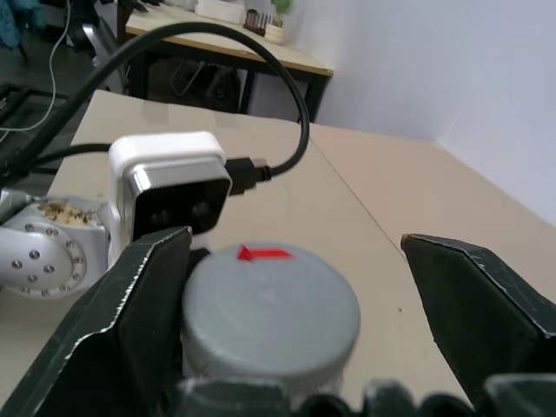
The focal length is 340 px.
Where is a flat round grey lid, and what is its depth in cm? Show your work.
Position in the image: (270, 300)
Edges: (182, 297), (356, 338)
Apparent span = √((356 - 182)² + (338 - 297)²) = 179 px
Real span ≈ 4.3 cm
Distance = focal length × real span / apparent span = 340 × 4.3 / 179 = 8.2 cm
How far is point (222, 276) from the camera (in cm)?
8.9
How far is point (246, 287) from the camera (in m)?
0.086
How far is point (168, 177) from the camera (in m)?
0.128
